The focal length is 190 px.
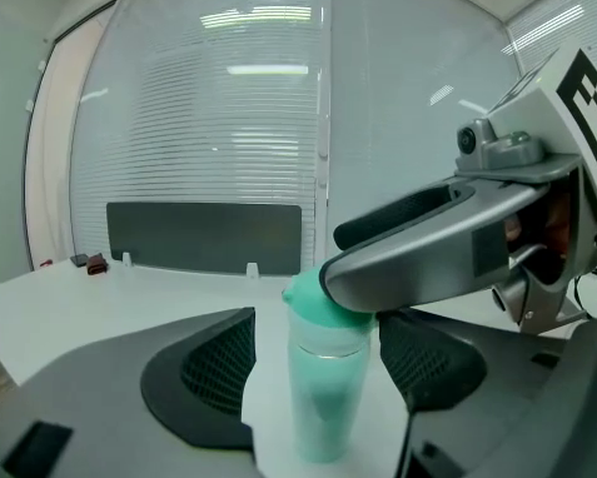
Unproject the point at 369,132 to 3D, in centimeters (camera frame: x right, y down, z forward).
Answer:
(24.8, -37.8, 57.2)

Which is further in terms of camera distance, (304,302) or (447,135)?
(447,135)

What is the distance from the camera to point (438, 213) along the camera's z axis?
2.50 inches

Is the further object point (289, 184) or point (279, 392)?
point (289, 184)

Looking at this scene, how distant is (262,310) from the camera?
1.564ft

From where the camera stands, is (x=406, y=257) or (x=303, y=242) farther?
(x=303, y=242)

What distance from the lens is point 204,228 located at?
0.627 metres

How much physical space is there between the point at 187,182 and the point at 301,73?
1.864 feet

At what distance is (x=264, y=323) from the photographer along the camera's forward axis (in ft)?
1.405

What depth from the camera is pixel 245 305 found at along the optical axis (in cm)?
49.7

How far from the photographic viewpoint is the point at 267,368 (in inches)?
11.91

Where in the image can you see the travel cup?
(328, 391)

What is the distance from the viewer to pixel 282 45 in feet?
1.645

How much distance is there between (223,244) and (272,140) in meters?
0.391

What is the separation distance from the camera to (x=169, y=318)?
1.349ft

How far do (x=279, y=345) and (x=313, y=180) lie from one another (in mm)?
492

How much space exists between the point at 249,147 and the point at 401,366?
26.54 inches

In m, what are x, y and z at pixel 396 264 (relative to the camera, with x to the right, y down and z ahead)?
(0.034, 0.010, 0.061)
